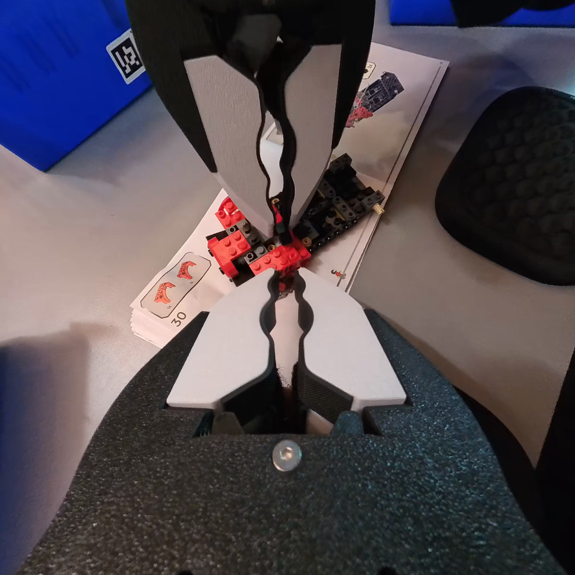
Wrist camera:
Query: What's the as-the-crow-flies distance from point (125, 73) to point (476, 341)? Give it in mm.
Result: approx 371 millimetres
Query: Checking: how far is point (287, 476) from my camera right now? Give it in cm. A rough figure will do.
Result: Close to 5 centimetres.
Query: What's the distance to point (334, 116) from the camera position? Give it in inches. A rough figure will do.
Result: Somewhere near 5 inches.
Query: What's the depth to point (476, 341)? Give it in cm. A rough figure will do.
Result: About 16 centimetres.
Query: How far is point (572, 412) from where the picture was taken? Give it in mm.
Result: 139 millimetres, roughly.
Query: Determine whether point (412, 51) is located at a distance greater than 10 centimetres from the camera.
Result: Yes
